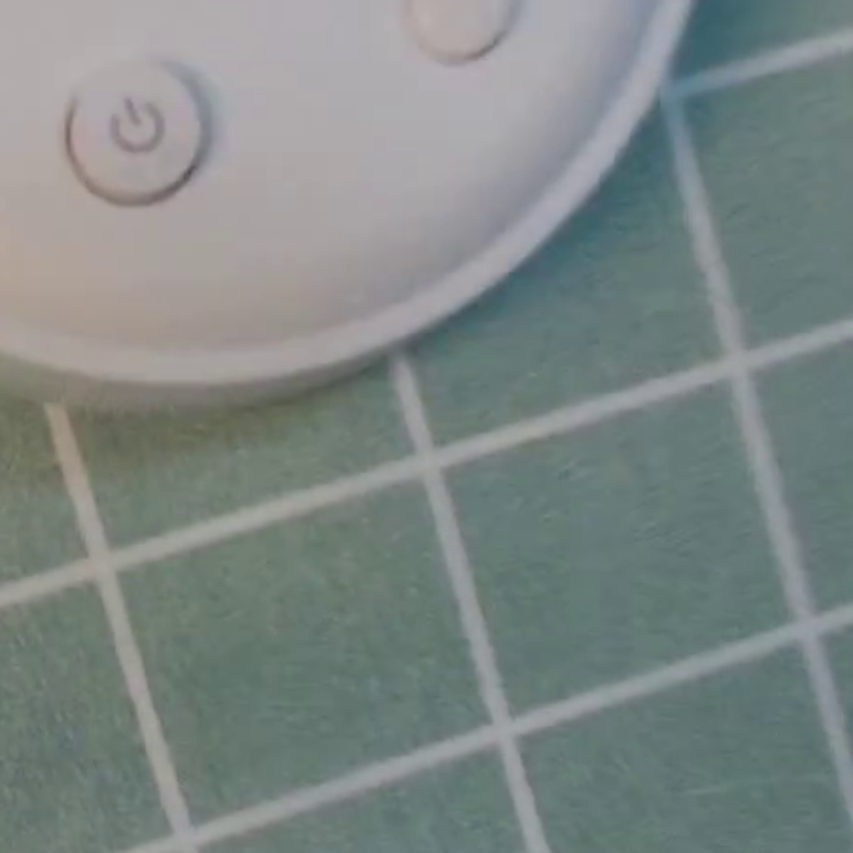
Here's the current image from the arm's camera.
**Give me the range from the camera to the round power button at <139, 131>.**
~18.8 cm.

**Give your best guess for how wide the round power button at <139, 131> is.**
~1.5 cm.

